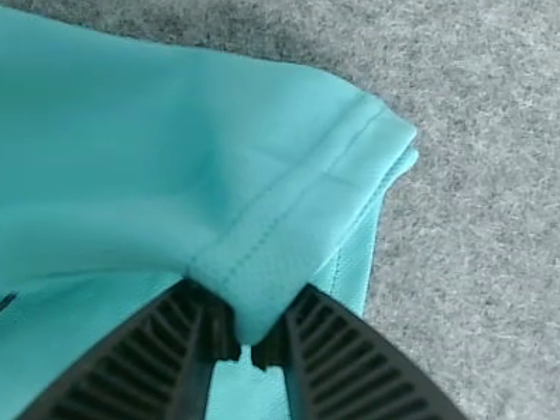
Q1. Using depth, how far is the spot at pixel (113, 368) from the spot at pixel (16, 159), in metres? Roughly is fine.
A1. about 0.11 metres

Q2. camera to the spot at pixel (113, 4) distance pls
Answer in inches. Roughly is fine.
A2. about 9 inches

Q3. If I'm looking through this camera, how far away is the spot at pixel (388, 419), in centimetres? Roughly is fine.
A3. about 9 centimetres

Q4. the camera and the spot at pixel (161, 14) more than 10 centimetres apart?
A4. yes

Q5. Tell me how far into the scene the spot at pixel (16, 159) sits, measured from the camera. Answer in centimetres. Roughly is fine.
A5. about 19 centimetres

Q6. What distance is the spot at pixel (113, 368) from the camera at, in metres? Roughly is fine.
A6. about 0.10 metres

